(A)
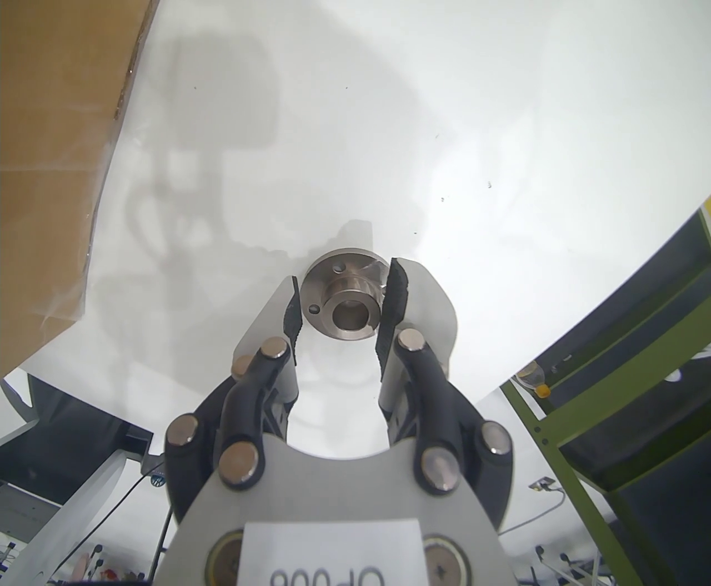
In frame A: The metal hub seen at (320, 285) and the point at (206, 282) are 69 millimeters apart.
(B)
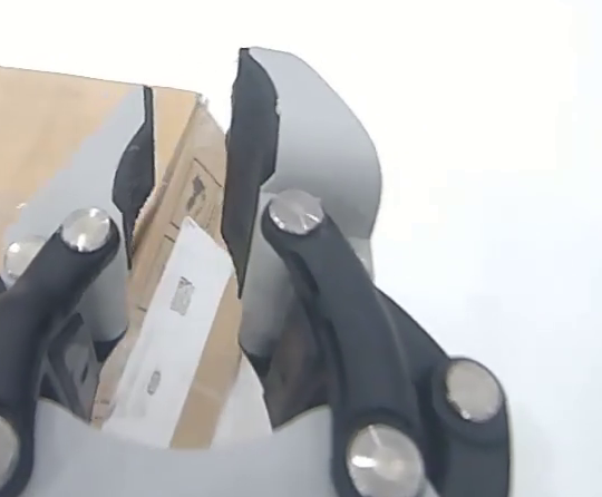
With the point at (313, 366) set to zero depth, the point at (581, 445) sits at 242 millimeters.
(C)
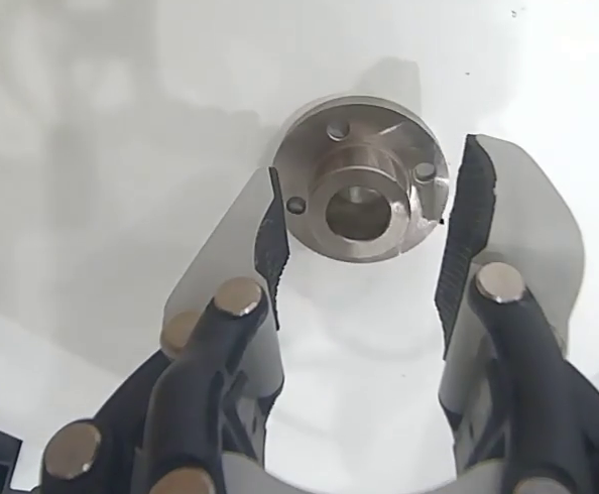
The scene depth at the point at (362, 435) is 226 millimeters.
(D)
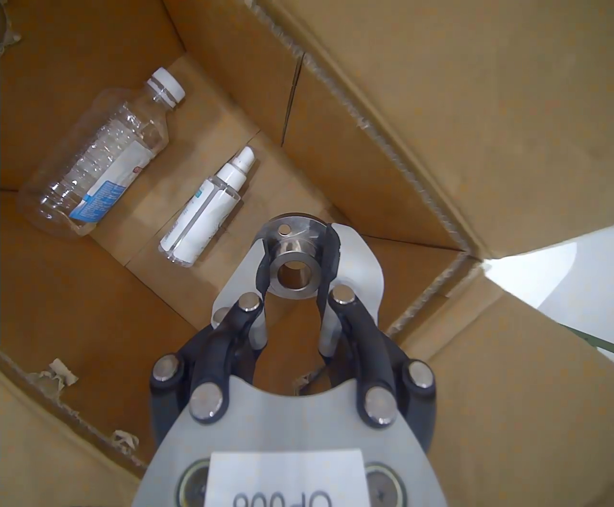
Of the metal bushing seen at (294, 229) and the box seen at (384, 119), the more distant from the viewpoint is the metal bushing.
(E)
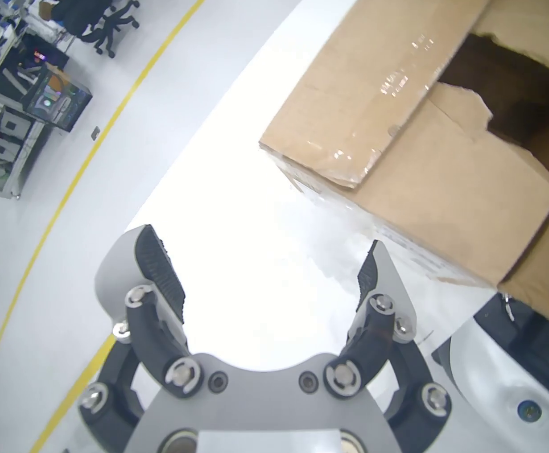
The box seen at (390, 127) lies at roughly 182 millimeters from the camera.
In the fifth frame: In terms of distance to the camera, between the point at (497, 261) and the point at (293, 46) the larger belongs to the point at (293, 46).
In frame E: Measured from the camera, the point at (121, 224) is 1474 millimeters away.
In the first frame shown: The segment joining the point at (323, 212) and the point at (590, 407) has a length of 614 millimeters.
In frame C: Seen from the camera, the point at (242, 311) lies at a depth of 90 millimeters.
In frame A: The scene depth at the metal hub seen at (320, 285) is 140 millimeters.
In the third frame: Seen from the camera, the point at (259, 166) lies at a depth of 160 millimeters.
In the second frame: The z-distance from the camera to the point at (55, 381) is 74 millimeters.
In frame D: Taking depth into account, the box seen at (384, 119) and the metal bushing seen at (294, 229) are 73 millimeters apart.
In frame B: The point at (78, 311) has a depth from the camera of 79 millimeters.
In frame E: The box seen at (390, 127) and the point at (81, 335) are 2163 millimeters apart.
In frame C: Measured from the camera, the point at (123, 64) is 148 millimeters away.
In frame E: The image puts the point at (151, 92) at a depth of 1623 millimeters.
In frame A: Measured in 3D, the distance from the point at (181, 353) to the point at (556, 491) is 2097 millimeters.
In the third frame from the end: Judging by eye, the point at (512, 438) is 66 millimeters from the camera.
